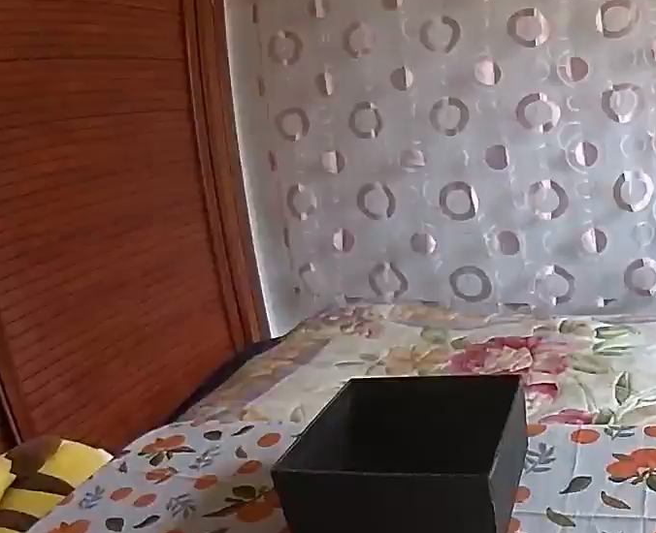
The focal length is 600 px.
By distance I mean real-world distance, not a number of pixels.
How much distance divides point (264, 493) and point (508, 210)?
1892 millimetres

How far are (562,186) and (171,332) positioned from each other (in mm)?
1434

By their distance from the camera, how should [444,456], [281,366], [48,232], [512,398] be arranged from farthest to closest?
[281,366] > [48,232] > [444,456] > [512,398]

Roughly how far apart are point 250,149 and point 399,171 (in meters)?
0.662

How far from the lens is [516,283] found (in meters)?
2.167

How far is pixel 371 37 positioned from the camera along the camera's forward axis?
7.221 ft

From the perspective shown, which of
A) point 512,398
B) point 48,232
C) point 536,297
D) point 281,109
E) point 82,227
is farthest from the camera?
point 281,109

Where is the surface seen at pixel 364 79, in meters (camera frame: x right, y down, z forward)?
(0.106, -0.725, 2.246)

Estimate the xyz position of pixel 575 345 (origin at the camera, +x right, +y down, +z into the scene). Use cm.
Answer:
(53.4, 16.3, 120.6)

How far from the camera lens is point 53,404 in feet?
3.255

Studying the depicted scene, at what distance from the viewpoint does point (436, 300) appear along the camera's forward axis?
232.0 cm

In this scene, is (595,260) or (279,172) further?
(279,172)

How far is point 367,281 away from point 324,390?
1252mm

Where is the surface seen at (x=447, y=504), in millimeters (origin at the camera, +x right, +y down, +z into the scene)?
(57, 118, 275)

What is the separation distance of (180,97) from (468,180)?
3.830ft

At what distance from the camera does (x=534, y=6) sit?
1923 mm

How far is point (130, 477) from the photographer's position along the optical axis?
47.8 cm

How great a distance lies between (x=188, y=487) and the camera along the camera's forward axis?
43.7 centimetres

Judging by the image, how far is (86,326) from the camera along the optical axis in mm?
1097

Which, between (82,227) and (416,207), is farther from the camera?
(416,207)

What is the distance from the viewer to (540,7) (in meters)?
1.913

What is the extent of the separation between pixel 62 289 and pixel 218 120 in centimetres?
66.0

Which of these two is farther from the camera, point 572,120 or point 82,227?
point 572,120
